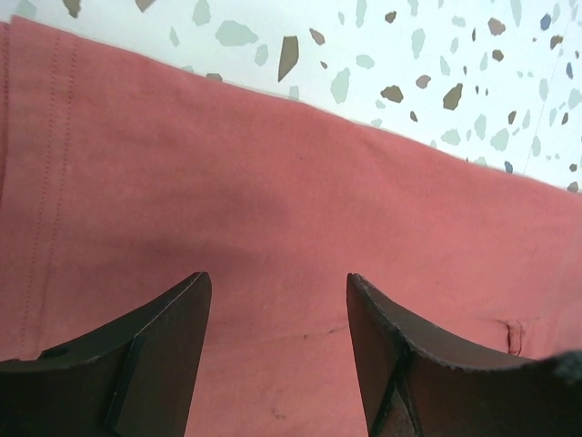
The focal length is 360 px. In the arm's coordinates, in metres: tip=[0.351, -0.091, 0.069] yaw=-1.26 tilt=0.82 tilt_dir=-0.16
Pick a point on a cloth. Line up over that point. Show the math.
Cloth: at (155, 173)
Where the gripper would land: (235, 252)
Error right in the picture ≈ -0.041 m
Error up in the picture ≈ 0.044 m
Picture right, in the arm's axes = (cos(yaw), sin(yaw)) = (cos(-1.26), sin(-1.26)) = (0.306, -0.952)
Picture up, in the arm's axes = (-sin(yaw), cos(yaw)) = (0.952, 0.306)
Move = error right × picture right + error up × picture up = -0.041 × (0.306, -0.952) + 0.044 × (0.952, 0.306) = (0.029, 0.052) m
Target = tip + move = (0.351, -0.091) + (0.029, 0.052) = (0.380, -0.039) m
Distance to move = √(0.029² + 0.052²) = 0.060 m
Lined up before the move (within 0.02 m)? 0.060 ≥ 0.02, so no
